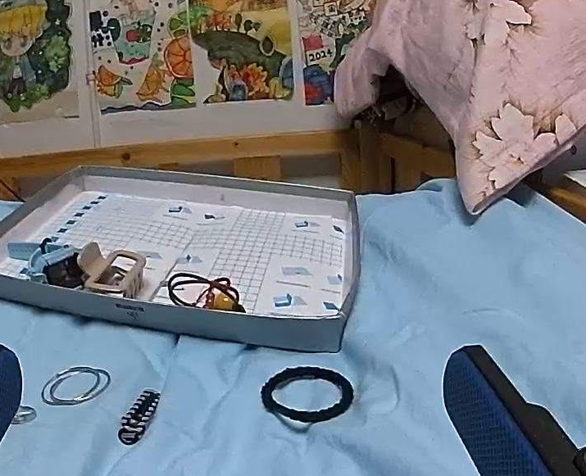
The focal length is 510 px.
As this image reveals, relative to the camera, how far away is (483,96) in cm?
50.7

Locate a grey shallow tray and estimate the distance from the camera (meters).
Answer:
(143,312), 0.376 meters

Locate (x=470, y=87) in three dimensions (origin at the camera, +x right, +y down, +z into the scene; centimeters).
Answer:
(21.2, -17.2, 55.0)

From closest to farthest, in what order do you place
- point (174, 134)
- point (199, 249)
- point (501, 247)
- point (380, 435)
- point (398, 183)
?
1. point (380, 435)
2. point (501, 247)
3. point (199, 249)
4. point (398, 183)
5. point (174, 134)

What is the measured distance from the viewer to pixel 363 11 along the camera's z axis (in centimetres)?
122.2

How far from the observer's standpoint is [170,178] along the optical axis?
0.599 metres

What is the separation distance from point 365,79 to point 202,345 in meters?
0.807

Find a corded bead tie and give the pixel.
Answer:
[205,292]

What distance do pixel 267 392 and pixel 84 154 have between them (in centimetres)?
111.7

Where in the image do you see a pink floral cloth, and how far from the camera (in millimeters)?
(545,46), 499 millimeters

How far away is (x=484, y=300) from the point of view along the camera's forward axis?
1.128ft

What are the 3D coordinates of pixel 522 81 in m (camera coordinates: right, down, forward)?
(0.258, -0.166, 0.498)

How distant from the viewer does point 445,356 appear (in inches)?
11.65

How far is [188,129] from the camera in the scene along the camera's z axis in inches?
49.96

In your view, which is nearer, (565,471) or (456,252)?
(565,471)

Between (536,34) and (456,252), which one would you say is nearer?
(456,252)

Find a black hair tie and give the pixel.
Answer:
[305,394]

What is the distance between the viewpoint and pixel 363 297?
412 millimetres

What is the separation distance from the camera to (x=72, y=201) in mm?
577

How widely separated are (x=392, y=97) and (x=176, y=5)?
614 millimetres

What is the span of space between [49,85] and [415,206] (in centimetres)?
107.2

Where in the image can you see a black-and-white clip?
(139, 416)

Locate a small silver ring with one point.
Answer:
(24, 414)
